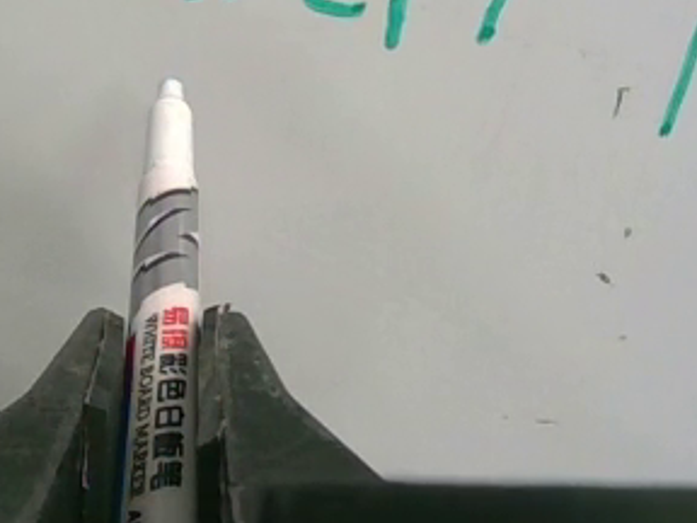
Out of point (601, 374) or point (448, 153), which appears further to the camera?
point (601, 374)

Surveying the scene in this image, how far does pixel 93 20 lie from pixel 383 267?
3.64 inches

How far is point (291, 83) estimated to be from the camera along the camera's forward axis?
0.232 meters

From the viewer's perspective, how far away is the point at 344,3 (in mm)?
224

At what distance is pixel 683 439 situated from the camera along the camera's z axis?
0.302 metres

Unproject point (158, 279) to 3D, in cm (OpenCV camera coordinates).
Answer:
(-2.7, 0.3, 14.7)

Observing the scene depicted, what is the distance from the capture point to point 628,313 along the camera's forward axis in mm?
277

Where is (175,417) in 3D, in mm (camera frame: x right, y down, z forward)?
(-21, 19, 127)

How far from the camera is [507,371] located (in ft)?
0.929

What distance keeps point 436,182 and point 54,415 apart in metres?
0.159

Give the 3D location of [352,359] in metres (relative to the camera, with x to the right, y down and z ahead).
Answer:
(0.000, 0.025, 0.276)

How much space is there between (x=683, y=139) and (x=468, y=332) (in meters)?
0.070

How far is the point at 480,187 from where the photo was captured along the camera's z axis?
0.828 feet

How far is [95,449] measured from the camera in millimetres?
102

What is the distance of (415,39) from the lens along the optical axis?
230 mm

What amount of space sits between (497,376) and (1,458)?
20.5cm

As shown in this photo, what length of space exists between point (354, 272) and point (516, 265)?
0.131 feet

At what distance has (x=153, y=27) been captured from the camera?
0.727 ft

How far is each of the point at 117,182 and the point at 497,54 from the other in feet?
0.298

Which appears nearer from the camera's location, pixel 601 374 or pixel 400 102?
pixel 400 102
